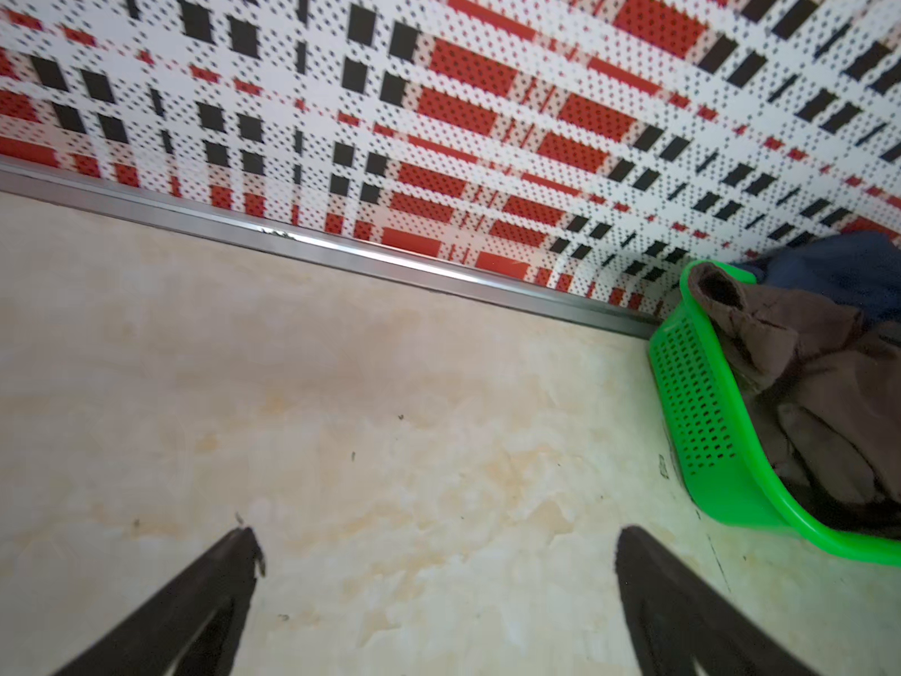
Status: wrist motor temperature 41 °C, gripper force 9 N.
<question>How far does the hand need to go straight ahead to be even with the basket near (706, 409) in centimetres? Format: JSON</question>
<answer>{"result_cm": 21.2}</answer>
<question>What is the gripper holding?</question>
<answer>Nothing, it's empty.</answer>
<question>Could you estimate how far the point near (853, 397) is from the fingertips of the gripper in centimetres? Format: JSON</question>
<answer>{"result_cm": 44.7}</answer>
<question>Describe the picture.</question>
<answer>A bright green basket filled with dark brown and navy fabric sits on a pale, marbled surface beside a dotted red, black and white patterned panel with a metal edge.</answer>
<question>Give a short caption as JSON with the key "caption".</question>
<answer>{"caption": "Green basket of dark cloth on a pale stained surface"}</answer>
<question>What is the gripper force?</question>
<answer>The gripper force is 9 N.</answer>
